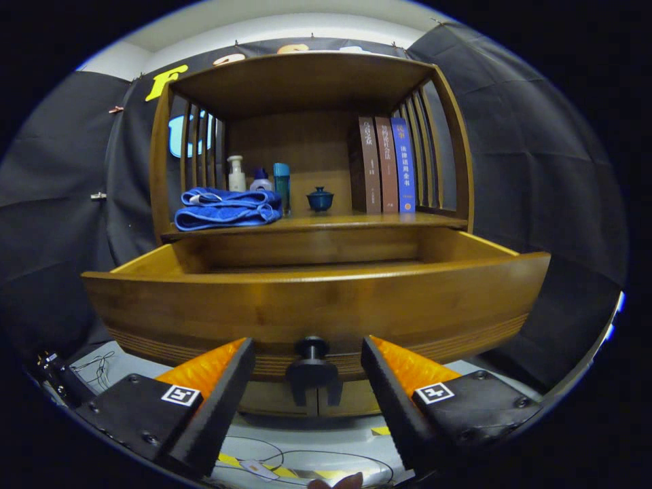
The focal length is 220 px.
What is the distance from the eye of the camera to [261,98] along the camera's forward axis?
440mm

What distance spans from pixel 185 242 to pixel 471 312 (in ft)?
1.43

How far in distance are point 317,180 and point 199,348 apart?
0.57 m

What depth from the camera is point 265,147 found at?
0.59 metres

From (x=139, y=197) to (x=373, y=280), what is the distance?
1.26 meters

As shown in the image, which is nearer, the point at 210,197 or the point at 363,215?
the point at 210,197

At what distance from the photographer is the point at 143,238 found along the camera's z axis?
0.90 m

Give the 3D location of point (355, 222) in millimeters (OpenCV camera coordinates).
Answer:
(43, -37, 318)

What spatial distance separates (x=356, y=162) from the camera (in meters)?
0.53

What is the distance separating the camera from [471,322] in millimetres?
170

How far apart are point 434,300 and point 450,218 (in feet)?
0.86

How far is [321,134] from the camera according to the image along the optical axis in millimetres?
587

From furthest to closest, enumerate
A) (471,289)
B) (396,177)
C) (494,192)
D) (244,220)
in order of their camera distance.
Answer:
(494,192) > (396,177) > (244,220) > (471,289)

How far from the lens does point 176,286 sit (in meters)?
0.14

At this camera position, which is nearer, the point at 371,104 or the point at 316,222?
the point at 316,222

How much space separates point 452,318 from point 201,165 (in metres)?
0.59

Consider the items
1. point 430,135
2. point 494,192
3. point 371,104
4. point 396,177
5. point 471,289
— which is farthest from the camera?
point 494,192

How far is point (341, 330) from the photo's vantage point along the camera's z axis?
161 millimetres

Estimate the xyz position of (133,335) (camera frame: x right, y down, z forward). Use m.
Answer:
(-0.213, 0.115, 0.156)

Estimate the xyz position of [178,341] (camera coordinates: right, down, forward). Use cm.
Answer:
(-13.9, 10.5, 15.8)

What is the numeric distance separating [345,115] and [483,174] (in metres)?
0.63

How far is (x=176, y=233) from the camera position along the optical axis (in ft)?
1.01

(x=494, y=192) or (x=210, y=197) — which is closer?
(x=210, y=197)
